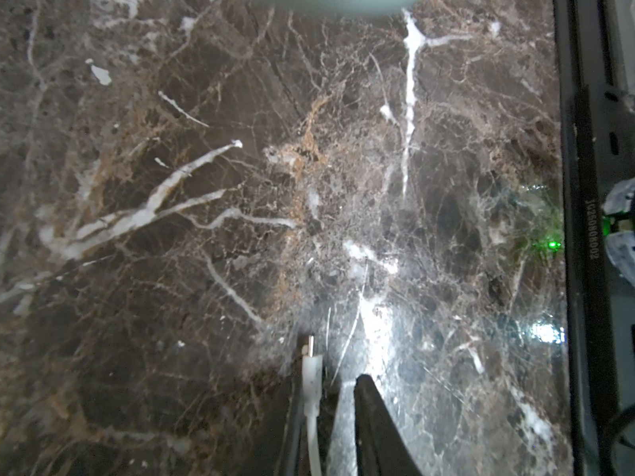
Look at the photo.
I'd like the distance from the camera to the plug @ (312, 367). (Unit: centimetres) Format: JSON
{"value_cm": 10.7}

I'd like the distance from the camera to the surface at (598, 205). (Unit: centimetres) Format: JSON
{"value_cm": 14.5}

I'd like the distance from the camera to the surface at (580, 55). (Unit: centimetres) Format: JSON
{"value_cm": 18.7}

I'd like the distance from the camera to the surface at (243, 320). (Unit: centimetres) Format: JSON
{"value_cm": 11.1}

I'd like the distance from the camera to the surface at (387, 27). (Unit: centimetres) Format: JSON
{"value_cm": 16.3}

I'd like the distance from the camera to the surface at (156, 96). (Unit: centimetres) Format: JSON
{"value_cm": 12.8}

